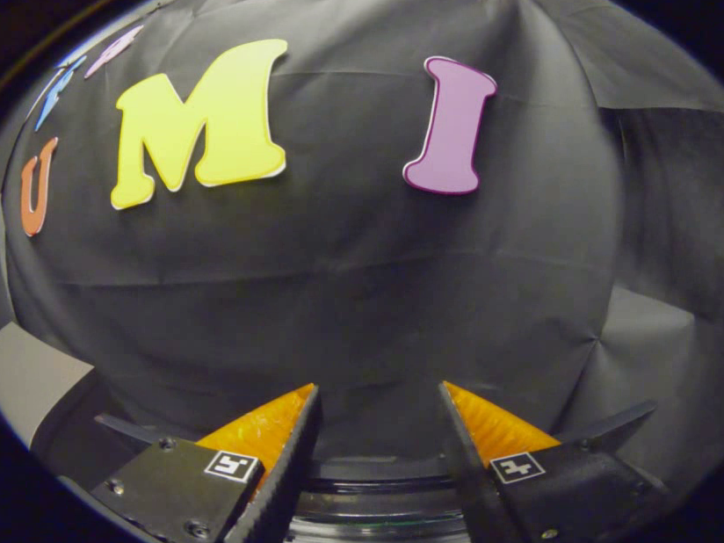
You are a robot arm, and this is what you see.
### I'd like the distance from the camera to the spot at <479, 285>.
approximately 49.5 cm

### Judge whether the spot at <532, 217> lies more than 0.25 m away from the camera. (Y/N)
Y

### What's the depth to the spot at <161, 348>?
approximately 50.0 cm

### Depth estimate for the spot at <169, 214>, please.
approximately 41.0 cm

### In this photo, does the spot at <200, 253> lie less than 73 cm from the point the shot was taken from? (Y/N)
Y

